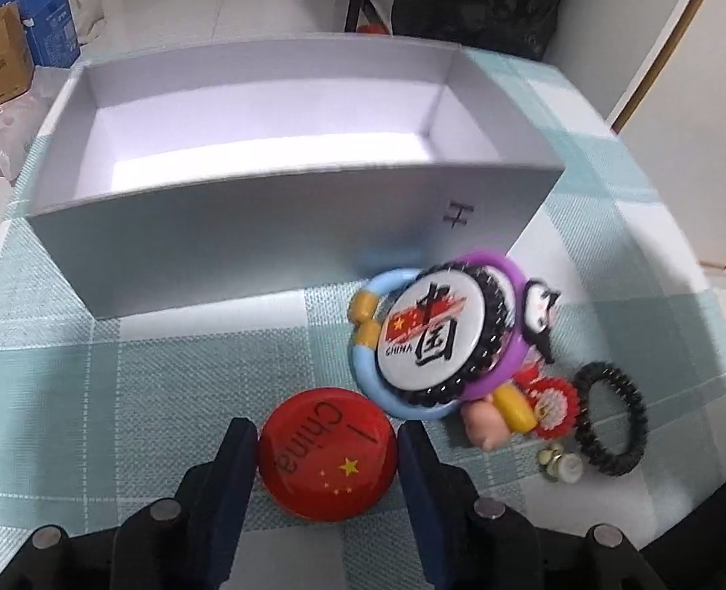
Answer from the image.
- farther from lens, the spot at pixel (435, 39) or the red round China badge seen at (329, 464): The spot at pixel (435, 39)
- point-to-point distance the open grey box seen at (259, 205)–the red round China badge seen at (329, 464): 76 millimetres
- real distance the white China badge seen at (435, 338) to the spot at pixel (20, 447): 154 millimetres
